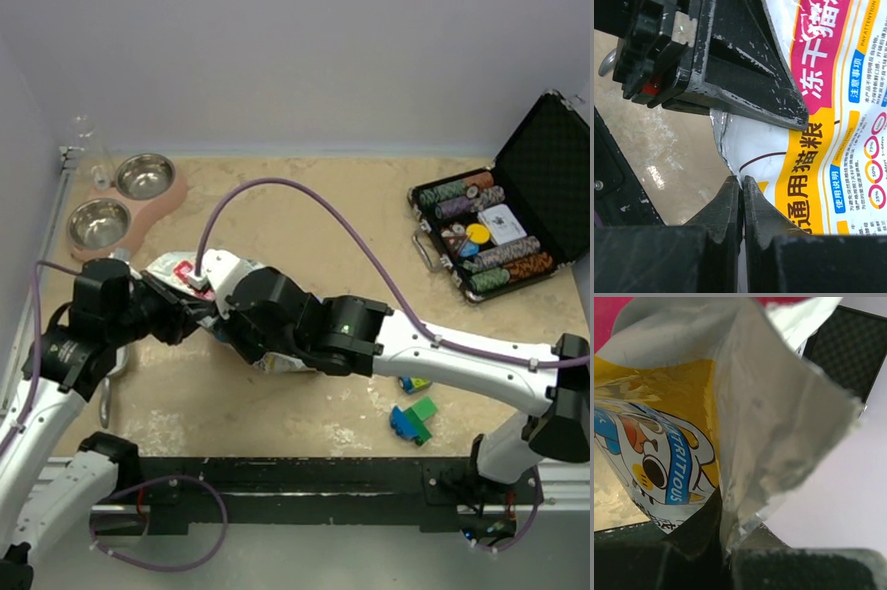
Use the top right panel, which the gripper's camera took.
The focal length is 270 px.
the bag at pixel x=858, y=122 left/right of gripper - right
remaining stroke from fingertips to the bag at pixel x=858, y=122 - 48 millimeters
